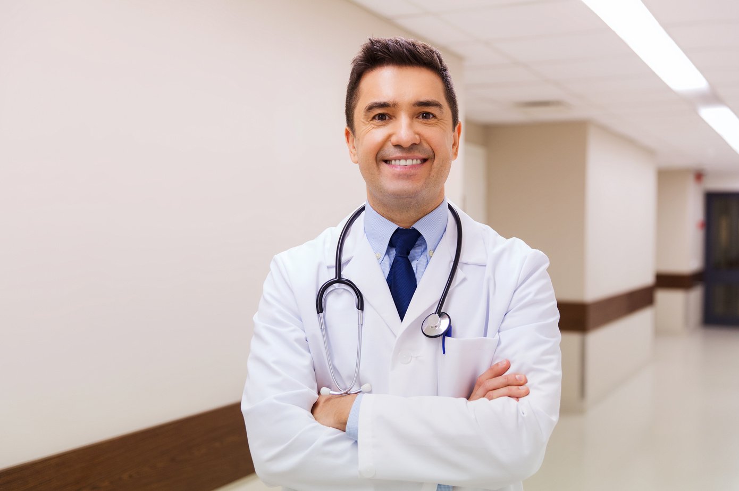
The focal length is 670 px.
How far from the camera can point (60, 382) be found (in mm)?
2105

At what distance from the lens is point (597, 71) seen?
4.50m

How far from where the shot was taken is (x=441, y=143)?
4.66 ft

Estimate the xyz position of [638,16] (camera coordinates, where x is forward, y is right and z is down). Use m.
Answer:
(3.33, 1.33, -1.13)

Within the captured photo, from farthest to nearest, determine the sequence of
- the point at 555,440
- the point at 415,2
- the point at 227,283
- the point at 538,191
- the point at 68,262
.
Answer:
the point at 538,191 > the point at 555,440 > the point at 415,2 > the point at 227,283 > the point at 68,262

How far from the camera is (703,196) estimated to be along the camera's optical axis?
11.9 meters

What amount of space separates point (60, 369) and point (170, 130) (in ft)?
2.99

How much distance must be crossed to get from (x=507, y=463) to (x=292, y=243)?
1887mm

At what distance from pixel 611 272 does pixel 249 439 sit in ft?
21.1

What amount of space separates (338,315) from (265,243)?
148 cm

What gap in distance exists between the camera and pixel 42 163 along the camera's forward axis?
201 centimetres

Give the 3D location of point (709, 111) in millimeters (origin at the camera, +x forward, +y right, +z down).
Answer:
(5770, 2915, -1149)

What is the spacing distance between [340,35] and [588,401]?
4602mm

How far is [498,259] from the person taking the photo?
1.54 meters

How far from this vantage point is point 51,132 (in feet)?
6.68

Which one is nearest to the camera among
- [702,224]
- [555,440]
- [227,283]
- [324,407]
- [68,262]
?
[324,407]

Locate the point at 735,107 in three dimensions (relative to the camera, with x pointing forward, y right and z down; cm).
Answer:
(557, 302, -114)

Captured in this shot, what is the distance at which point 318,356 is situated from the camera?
4.96 feet

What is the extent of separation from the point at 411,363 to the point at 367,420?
16 centimetres

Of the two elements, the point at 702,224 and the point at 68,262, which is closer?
the point at 68,262

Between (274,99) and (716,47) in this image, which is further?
(716,47)

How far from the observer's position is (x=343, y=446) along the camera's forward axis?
1.38 m

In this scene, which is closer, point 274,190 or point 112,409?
point 112,409
